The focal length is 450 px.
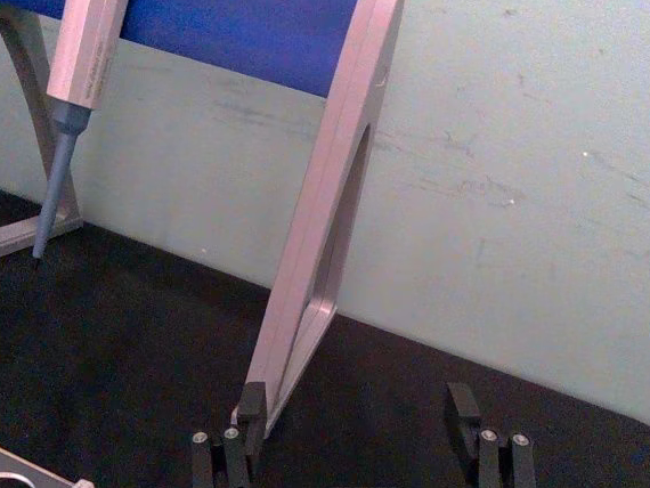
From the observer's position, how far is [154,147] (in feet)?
1.441

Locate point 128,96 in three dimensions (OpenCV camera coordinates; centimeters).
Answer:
(-18.5, -13.9, 42.8)

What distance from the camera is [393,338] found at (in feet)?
1.381

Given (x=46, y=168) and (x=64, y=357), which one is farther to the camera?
(x=46, y=168)

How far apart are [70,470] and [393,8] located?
0.306m

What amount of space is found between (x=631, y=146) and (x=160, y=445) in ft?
1.281

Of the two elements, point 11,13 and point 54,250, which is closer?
point 11,13

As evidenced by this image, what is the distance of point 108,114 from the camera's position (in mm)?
440

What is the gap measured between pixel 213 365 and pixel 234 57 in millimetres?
215

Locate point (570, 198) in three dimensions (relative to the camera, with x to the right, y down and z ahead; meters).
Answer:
(0.199, -0.036, 0.357)

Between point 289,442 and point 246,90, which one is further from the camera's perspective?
point 246,90

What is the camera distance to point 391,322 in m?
0.436

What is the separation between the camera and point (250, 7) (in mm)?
258

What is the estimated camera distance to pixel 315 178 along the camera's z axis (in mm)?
256

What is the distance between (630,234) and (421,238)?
167 millimetres

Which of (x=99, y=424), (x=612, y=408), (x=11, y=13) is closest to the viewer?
(x=99, y=424)

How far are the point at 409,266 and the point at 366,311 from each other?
0.065 metres

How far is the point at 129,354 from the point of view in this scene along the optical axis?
1.080ft

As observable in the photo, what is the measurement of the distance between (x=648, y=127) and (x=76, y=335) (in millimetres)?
451

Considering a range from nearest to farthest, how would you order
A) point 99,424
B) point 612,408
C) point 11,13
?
point 99,424, point 11,13, point 612,408

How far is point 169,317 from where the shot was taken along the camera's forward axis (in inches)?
14.76

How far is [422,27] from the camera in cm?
34.2

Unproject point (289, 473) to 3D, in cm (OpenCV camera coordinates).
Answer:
(-2.2, 14.3, 27.5)
